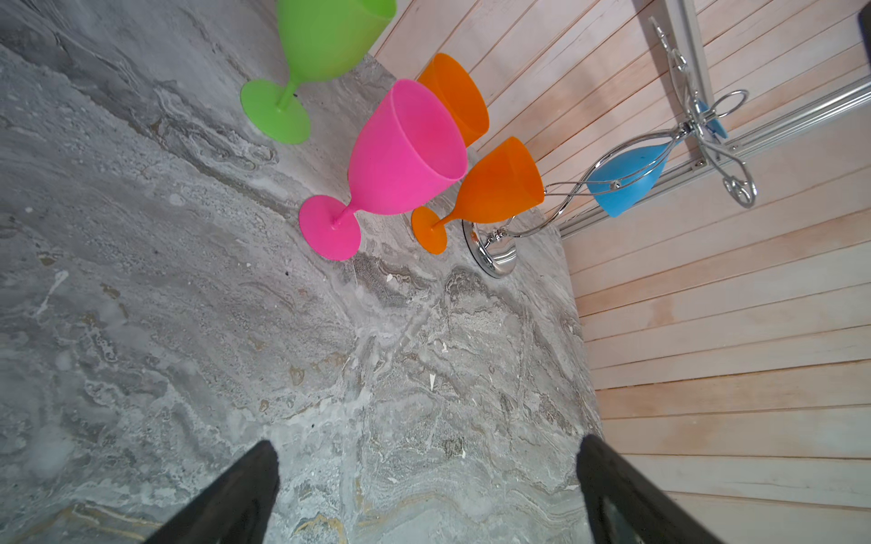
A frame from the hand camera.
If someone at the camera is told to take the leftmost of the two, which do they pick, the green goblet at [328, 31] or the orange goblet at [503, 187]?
The green goblet
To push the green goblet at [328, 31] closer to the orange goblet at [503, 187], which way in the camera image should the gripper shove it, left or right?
Right
